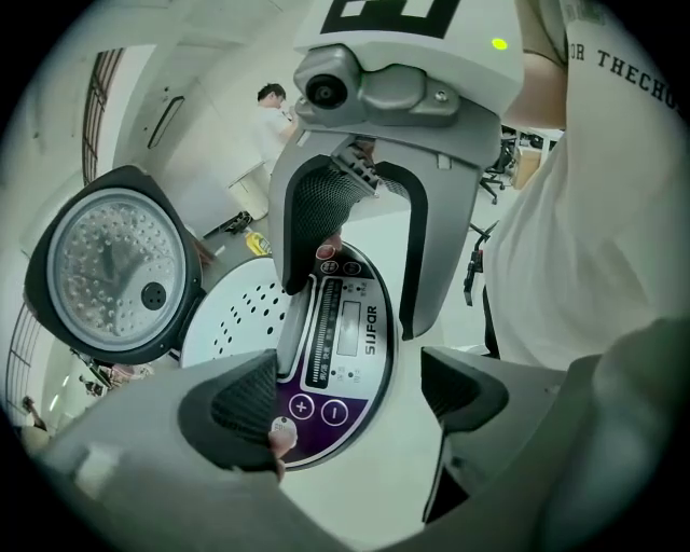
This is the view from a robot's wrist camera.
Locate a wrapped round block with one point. I can't see the wrapped round block here.
At which pixel can you see a panel, and how far away, in centimeters? (340,323), 11 centimeters
